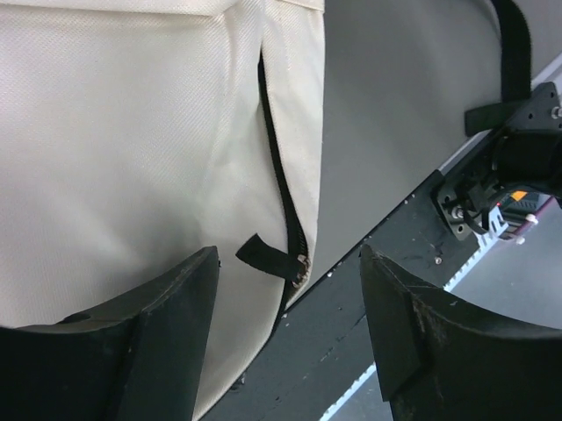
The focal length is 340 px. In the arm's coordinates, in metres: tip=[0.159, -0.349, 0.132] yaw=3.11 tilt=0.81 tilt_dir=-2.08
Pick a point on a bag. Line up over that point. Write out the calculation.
Bag: at (156, 146)
Spot straight below the gripper: (262, 239)
Error right in the picture ≈ -0.048 m
Error up in the picture ≈ 0.046 m
Picture right, in the arm's axes = (cos(yaw), sin(yaw)) = (cos(3.11), sin(3.11)) = (-1.000, 0.032)
Picture up, in the arm's axes = (-sin(yaw), cos(yaw)) = (-0.032, -1.000)
Move = error right * picture right + error up * picture up = -0.048 * (-1.000, 0.032) + 0.046 * (-0.032, -1.000) = (0.047, -0.048) m
Goal = tip + move = (0.159, -0.349) + (0.047, -0.048) = (0.206, -0.397) m
Length of the move = sqrt(0.047^2 + (-0.048)^2) = 0.067 m
Lined up to begin with (within 0.02 m)? 0.067 >= 0.02, so no
